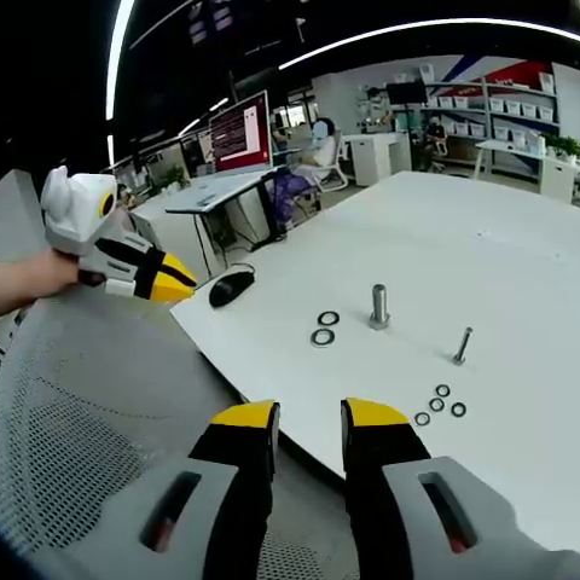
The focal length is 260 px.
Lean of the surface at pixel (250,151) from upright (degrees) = 16
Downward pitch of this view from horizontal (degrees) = 34
